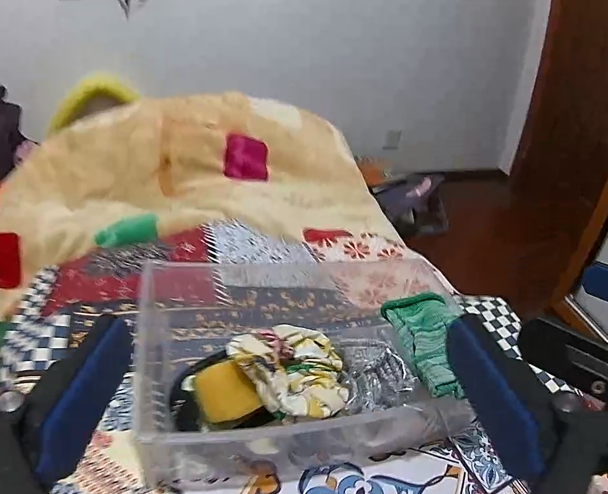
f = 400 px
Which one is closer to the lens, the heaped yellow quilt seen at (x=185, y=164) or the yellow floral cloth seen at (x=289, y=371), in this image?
The yellow floral cloth.
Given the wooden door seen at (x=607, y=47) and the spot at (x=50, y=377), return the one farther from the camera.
The wooden door seen at (x=607, y=47).
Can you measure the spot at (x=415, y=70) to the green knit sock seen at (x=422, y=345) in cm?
169.7 cm.
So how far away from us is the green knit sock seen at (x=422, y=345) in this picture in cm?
26.4 cm.
